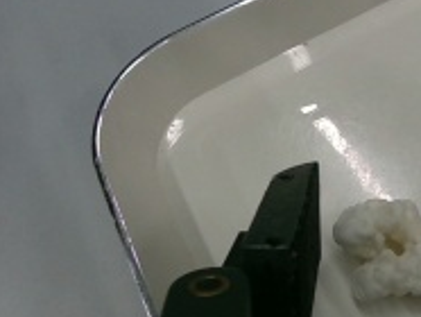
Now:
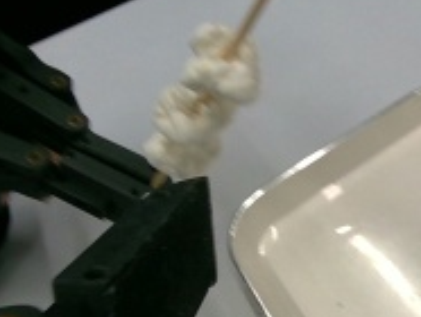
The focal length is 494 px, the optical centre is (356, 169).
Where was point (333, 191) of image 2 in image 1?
[300, 56]
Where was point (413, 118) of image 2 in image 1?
out of view
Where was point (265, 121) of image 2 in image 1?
out of view
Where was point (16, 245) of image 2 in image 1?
out of view
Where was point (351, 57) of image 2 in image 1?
out of view
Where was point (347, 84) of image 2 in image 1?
out of view
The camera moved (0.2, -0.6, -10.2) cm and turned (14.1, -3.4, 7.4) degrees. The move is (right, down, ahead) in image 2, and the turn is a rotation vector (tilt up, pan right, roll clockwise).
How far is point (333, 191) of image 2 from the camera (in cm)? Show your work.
Match in image 1: (300, 56)
Lens distortion: small
Without the rotation = (300, 56) rotated by (-14.1, 3.4, -7.4) degrees = (325, 185)
Parallax in x = 325 − 333 = -8 px, too small to triangulate
Estimated depth ≈ 25.2 cm
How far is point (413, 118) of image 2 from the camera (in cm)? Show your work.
Match in image 1: out of view, so can't triangulate
Estimated depth ≈ 26.5 cm
